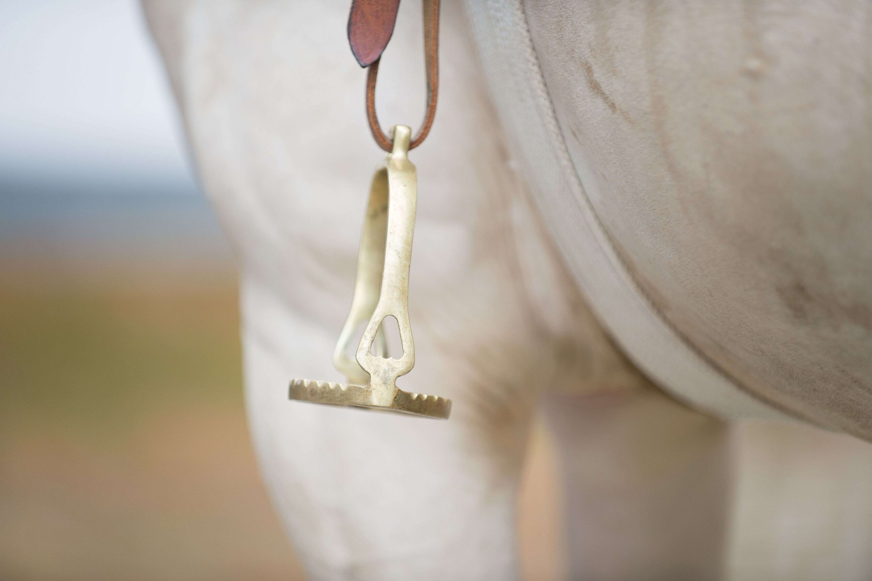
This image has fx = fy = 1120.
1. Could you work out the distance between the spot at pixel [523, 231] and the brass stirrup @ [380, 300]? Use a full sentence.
The spot at pixel [523, 231] and the brass stirrup @ [380, 300] sit about 17.6 centimeters from each other.
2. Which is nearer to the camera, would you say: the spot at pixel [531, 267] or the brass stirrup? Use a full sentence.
Between the spot at pixel [531, 267] and the brass stirrup, the one closer to the camera is the brass stirrup.
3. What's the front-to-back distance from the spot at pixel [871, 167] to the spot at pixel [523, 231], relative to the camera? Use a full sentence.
Behind the spot at pixel [871, 167], at a greater camera distance, sits the spot at pixel [523, 231], by 32.1 centimeters.
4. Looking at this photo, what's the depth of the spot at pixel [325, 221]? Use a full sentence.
The camera depth at the spot at pixel [325, 221] is 77.7 centimeters.
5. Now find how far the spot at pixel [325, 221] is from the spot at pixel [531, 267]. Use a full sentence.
The actual distance between the spot at pixel [531, 267] and the spot at pixel [325, 221] is close to 14.8 centimeters.
